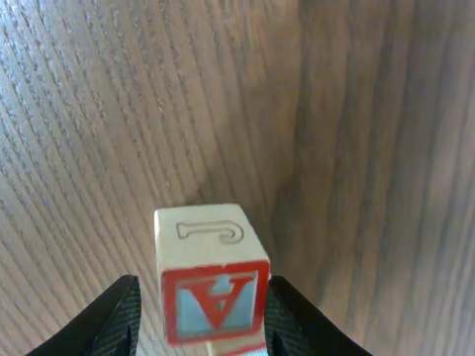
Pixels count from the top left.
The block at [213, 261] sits 0.015m from the gripper's fingertips.
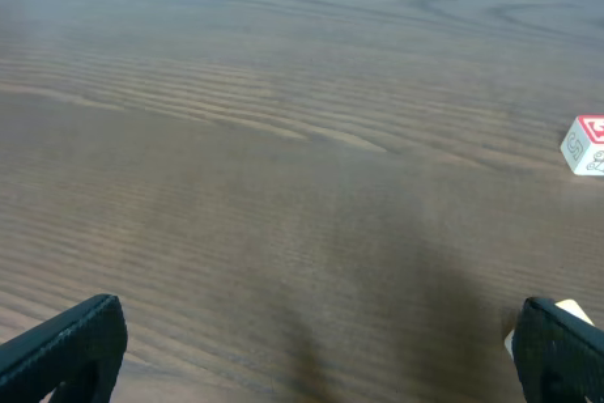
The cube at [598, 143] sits 0.272m from the gripper's fingertips.
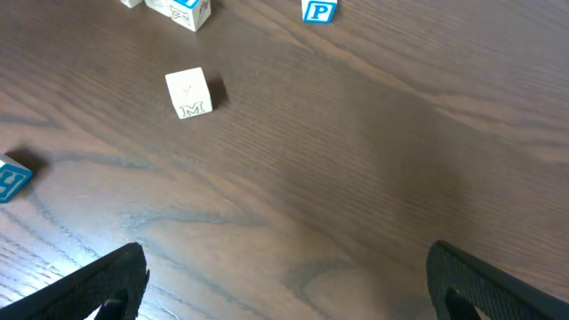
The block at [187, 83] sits 0.191m from the gripper's fingertips.
